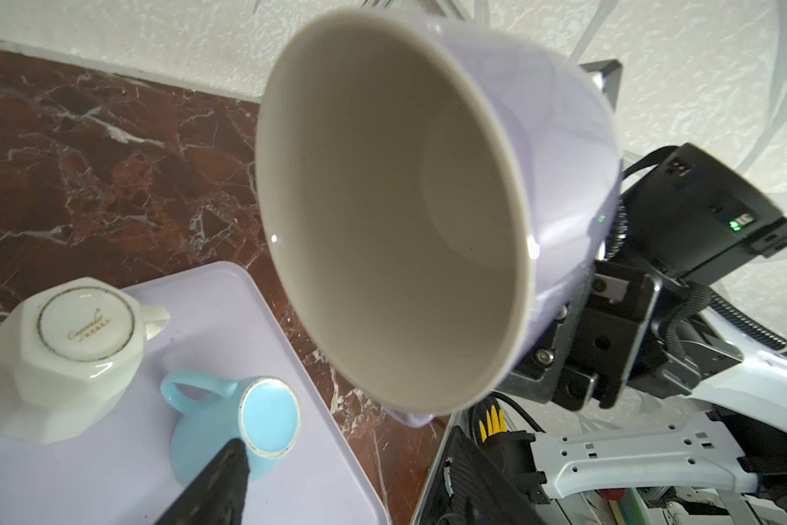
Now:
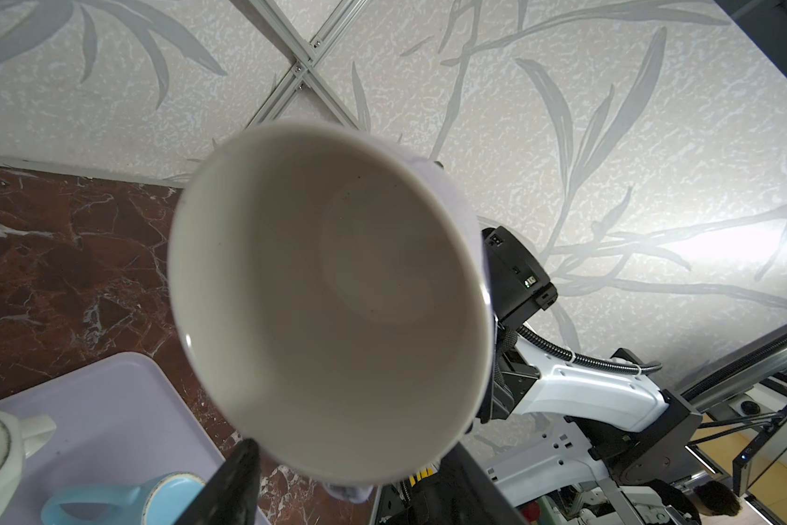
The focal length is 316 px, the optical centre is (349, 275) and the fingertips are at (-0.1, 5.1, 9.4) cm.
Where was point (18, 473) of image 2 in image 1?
[141, 350]
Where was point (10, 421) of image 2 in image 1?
[133, 303]
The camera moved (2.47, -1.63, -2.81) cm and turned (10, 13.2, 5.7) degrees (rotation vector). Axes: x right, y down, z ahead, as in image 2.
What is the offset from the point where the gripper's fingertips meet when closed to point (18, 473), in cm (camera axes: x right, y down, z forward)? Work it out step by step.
In image 1: (141, 350)
Lens distortion: small, but non-square pixels can throw off triangulation
Depth by eye ≈ 18.4 cm
Right of the camera ≈ -19.4 cm
Down from the camera ≈ 10.8 cm
From the fingertips = (right, down, depth) - fingertips = (-19.4, 10.8, 18.4) - (-0.1, 5.1, 9.4) = (-19.3, 5.7, 9.0) cm
Between the fingers? no
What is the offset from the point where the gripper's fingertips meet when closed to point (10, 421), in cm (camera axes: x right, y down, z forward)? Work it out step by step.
In image 1: (133, 303)
Lens distortion: small, but non-square pixels can throw off triangulation
Depth by eye ≈ 19.4 cm
Right of the camera ≈ -20.9 cm
Down from the camera ≈ 8.4 cm
From the fingertips = (right, down, depth) - fingertips = (-20.9, 8.4, 19.4) - (-0.1, 5.1, 9.4) = (-20.8, 3.3, 10.0) cm
Between the fingers? no
